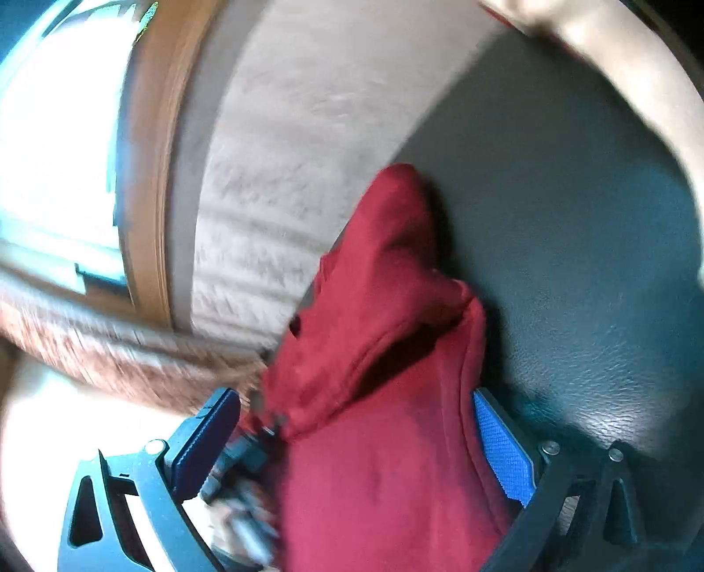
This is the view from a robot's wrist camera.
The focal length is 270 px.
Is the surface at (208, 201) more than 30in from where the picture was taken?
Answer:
no
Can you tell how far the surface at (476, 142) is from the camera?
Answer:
152mm
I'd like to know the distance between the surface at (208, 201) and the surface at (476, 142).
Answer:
410mm
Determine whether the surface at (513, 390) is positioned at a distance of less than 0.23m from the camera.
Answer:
yes
